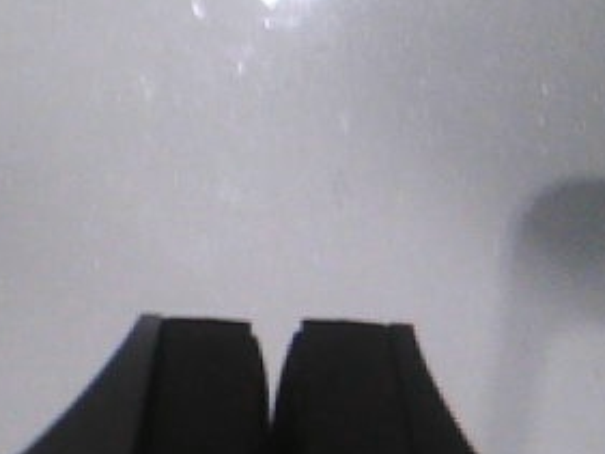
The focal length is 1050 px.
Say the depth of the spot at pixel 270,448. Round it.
4 in

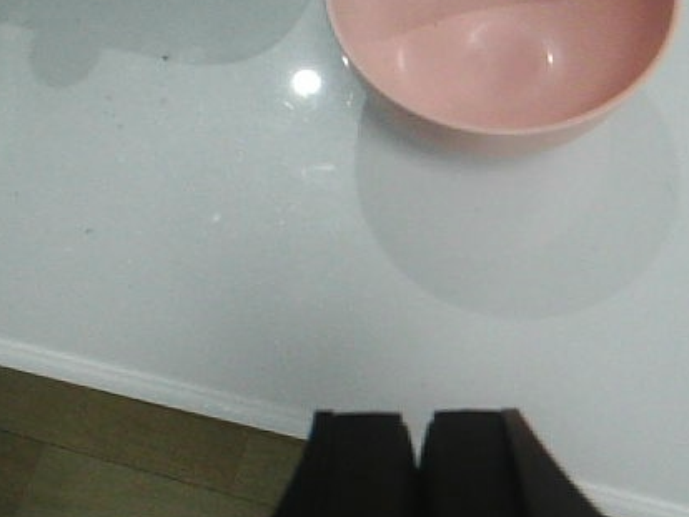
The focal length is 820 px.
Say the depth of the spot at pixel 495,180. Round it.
13 in

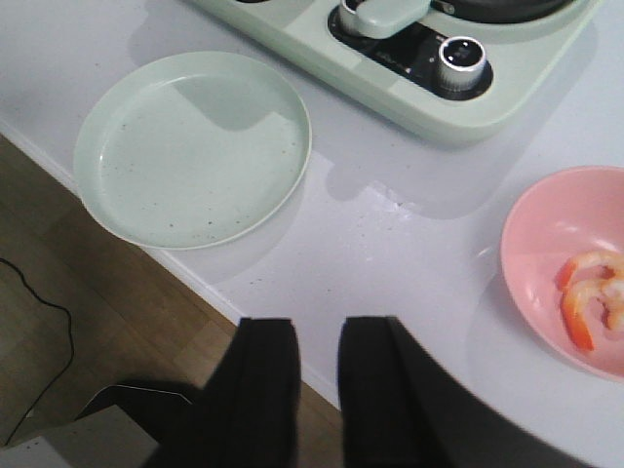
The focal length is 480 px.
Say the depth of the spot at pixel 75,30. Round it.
18 in

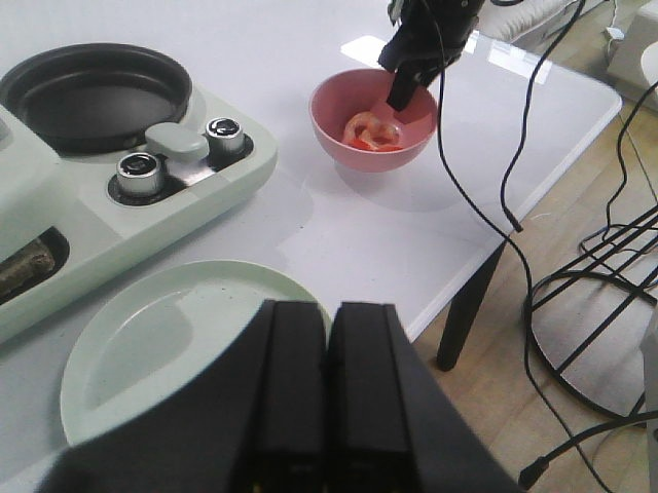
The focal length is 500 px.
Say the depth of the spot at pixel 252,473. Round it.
3 in

